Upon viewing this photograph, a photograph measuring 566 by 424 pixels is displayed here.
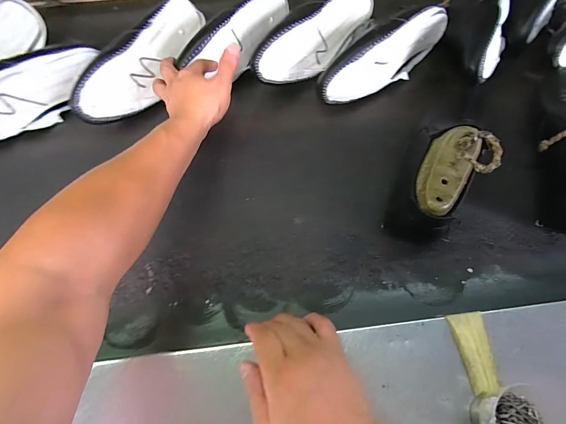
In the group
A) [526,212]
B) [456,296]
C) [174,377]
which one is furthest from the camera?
[526,212]

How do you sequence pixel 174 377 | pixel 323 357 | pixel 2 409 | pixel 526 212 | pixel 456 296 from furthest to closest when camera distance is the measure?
pixel 526 212 → pixel 456 296 → pixel 174 377 → pixel 323 357 → pixel 2 409

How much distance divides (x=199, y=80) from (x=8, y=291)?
0.967 ft

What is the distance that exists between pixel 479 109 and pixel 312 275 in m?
0.354

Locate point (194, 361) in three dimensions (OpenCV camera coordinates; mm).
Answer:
(-90, 152, 308)

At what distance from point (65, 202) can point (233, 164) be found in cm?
23.7

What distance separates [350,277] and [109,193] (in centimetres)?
27.9

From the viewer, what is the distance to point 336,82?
432mm

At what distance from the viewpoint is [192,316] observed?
36.3 cm

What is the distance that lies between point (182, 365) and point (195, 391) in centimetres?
2.7

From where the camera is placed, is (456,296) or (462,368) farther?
(456,296)

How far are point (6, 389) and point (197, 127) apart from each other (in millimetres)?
285

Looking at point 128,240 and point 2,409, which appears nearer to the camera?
point 2,409

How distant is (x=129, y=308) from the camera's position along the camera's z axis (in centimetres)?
37.0

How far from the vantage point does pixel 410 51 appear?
49.0cm

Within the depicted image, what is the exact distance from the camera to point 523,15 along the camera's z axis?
0.480 meters

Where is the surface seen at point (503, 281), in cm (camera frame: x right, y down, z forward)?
(26.9, 8.4, 36.4)

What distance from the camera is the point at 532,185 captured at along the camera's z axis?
0.409 m

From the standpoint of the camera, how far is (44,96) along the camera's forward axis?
1.509 ft

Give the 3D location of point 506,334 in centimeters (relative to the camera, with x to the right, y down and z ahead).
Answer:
(22.8, 12.5, 30.5)

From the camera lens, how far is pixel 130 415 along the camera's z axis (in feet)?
0.952

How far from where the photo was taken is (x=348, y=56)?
42.6cm

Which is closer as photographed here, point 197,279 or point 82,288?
point 82,288
